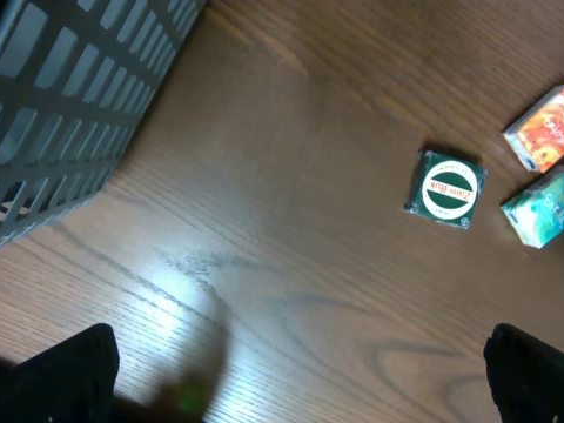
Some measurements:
Q: Checking: how far is point (324, 368) from my camera right now in centimeters?
A: 40.2 centimetres
Q: distance from point (363, 42) to point (324, 368) in centimeters?
A: 33.3 centimetres
Q: Tell me how far it is between point (457, 146) and point (252, 49). Report lengths in centimeters.
A: 22.5 centimetres
